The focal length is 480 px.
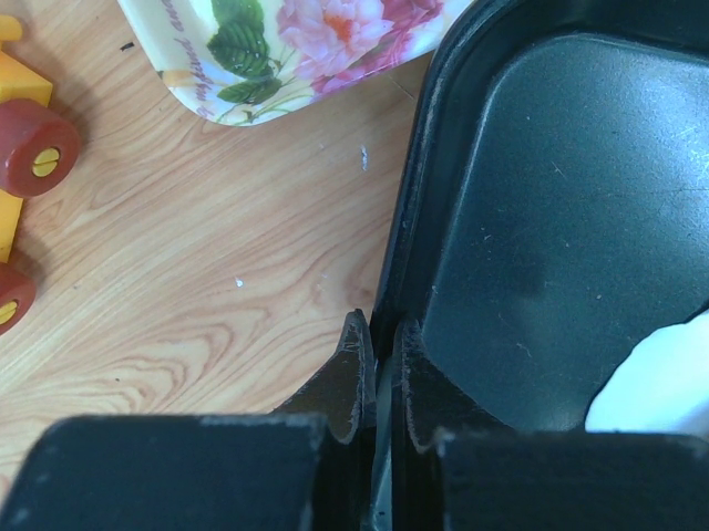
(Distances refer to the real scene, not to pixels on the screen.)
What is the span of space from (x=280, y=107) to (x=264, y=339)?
3.45 inches

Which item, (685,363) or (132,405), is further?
(132,405)

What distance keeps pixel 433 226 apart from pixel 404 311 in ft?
0.09

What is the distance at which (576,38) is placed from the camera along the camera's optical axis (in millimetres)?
119

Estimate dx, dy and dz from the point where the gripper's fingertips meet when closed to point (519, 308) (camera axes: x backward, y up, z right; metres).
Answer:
(-0.002, 0.005, 0.043)

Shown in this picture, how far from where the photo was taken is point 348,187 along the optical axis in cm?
14.9

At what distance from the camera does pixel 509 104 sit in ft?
0.42

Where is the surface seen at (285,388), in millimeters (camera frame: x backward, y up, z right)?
(-187, -48, -26)

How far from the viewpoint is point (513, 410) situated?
16.6cm

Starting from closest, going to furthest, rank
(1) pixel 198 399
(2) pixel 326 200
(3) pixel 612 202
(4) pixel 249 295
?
1. (3) pixel 612 202
2. (2) pixel 326 200
3. (4) pixel 249 295
4. (1) pixel 198 399

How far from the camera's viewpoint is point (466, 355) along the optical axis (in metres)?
0.16

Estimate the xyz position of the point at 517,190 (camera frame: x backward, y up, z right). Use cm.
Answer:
(-13.7, 2.2, 4.8)

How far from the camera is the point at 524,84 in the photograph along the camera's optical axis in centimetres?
12.6

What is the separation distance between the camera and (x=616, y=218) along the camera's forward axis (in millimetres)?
133

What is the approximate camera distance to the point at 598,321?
14.6 centimetres

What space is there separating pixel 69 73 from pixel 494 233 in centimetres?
14.2

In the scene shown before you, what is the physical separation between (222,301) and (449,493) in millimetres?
157

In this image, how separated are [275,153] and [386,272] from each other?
0.05m

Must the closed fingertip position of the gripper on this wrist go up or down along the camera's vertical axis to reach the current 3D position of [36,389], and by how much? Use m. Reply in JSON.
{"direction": "down", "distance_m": 0.036}

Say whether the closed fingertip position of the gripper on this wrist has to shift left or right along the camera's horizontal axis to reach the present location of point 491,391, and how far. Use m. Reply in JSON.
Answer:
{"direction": "right", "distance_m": 0.038}

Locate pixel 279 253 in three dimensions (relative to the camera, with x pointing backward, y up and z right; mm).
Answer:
(-164, 4, -25)

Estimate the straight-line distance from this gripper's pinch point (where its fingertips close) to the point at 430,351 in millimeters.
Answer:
25

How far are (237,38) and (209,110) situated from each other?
23 millimetres

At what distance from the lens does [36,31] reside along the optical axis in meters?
0.15

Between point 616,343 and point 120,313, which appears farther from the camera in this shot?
point 120,313

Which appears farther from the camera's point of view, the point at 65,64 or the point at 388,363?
the point at 65,64

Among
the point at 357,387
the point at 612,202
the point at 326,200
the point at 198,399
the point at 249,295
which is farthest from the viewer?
the point at 198,399
